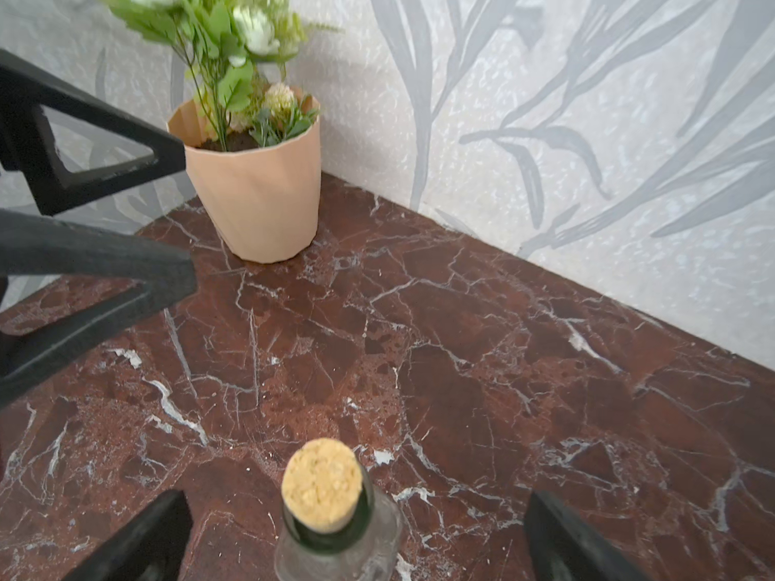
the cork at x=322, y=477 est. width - 2.2 cm
